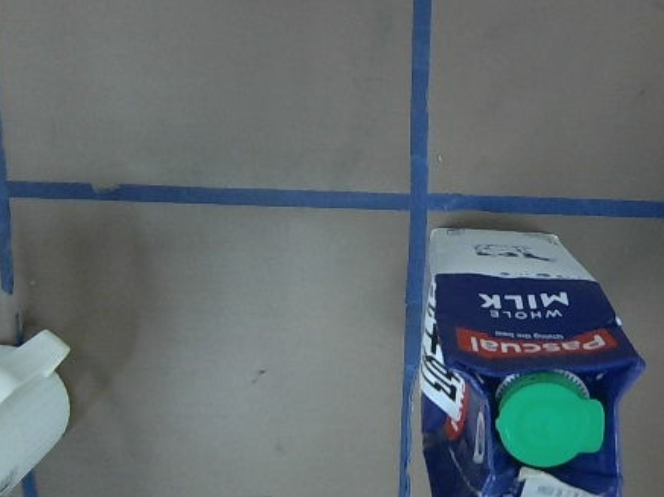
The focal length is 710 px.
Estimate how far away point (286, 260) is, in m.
0.42
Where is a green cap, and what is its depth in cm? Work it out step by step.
Pixel: (549, 426)
Edge pixels: (496, 420), (603, 420)
Span in pixels = 603 − 496 = 107 px
True span ≈ 3.6 cm
Depth = focal length × true span ÷ span in pixels = 710 × 3.6 ÷ 107 = 23.9 cm
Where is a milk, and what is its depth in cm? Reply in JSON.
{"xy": [528, 392], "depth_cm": 23.3}
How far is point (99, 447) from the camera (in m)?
0.45
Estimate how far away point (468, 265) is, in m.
0.32
